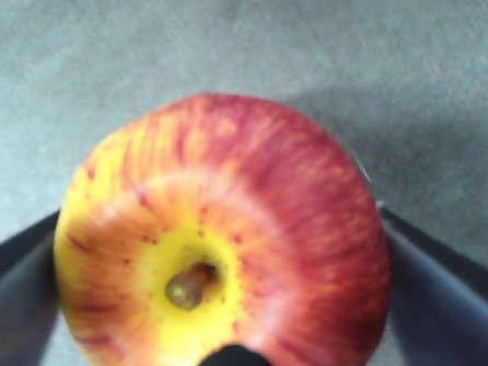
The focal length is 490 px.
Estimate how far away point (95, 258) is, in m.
0.094
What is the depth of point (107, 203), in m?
0.094
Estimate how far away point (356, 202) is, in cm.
9.3
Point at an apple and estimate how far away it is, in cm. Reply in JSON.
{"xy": [217, 227], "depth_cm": 9.1}
